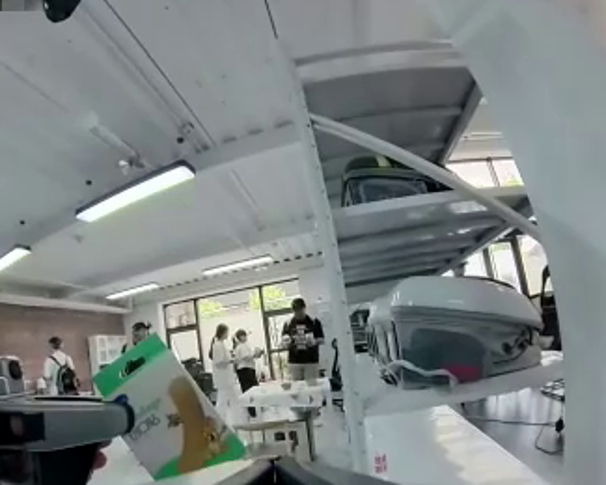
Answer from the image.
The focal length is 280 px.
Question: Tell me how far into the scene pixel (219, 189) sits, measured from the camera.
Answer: Roughly 301.2 centimeters.

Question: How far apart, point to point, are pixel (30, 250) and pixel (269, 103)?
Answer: That's roughly 294.9 centimeters.

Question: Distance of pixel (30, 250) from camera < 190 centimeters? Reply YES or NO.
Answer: NO

